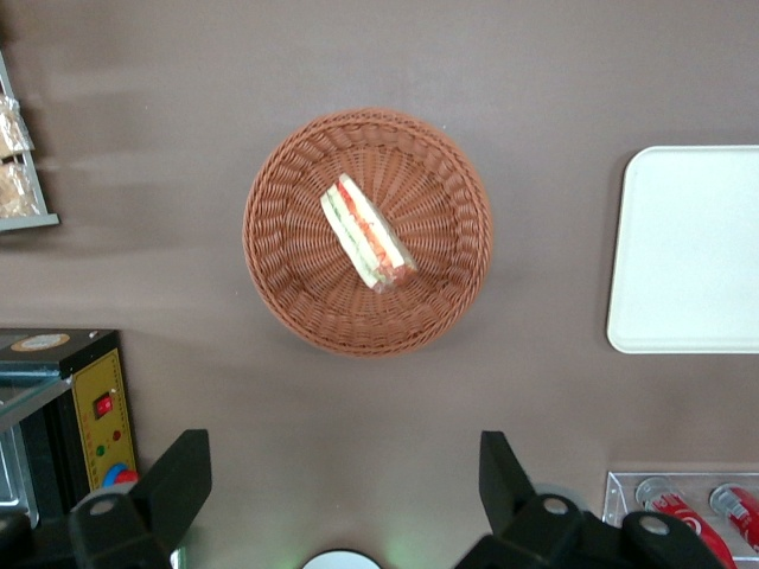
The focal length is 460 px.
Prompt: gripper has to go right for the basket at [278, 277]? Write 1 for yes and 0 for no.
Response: 0

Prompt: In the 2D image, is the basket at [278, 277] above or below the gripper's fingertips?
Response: In the 2D image, the basket at [278, 277] is above the gripper's fingertips.

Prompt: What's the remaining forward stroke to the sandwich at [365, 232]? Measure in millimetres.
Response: Approximately 345 mm.

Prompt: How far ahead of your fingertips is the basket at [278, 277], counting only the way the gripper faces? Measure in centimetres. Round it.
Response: Estimated 42 cm.

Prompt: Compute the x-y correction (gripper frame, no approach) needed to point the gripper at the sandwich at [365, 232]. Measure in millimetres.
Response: Shift 4 mm left and 58 mm up.

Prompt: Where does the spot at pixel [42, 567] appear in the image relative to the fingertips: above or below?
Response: The spot at pixel [42, 567] appears below the fingertips in the image.

